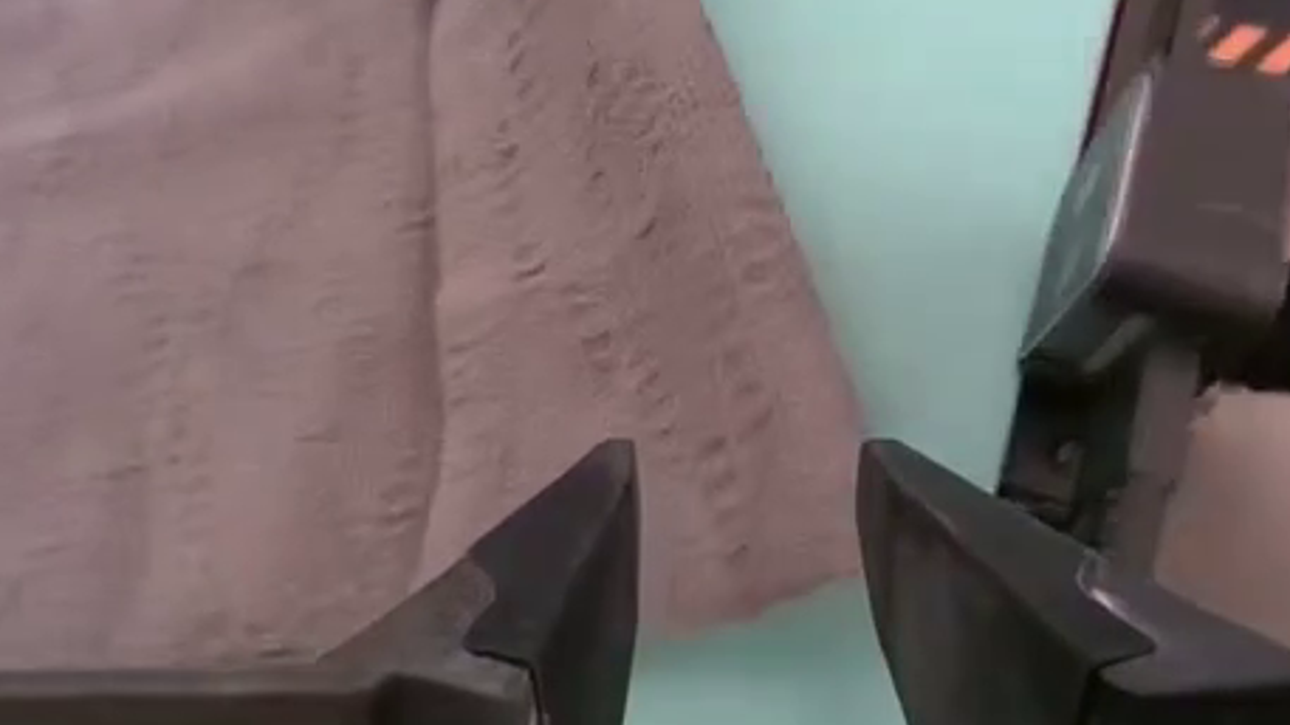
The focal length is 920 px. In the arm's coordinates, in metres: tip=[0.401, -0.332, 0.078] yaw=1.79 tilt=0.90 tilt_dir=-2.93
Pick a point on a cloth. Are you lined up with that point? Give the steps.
Cloth: at (269, 221)
Where the gripper would land if lowered straight down: (715, 634)
Error right in the image: about -0.106 m
Error up in the image: about 0.098 m
Image right, in the arm's axes = (cos(yaw), sin(yaw)) = (cos(1.79), sin(1.79)) = (-0.217, 0.976)
Image up, in the arm's axes = (-sin(yaw), cos(yaw)) = (-0.976, -0.217)
Move = error right * image right + error up * image up = -0.106 * (-0.217, 0.976) + 0.098 * (-0.976, -0.217) = (-0.073, -0.125) m
Goal = tip + move = (0.401, -0.332) + (-0.073, -0.125) = (0.328, -0.457) m
Distance to move = sqrt((-0.073)^2 + (-0.125)^2) = 0.145 m
Lined up (within 0.02 m)? 0.145 >= 0.02, so no
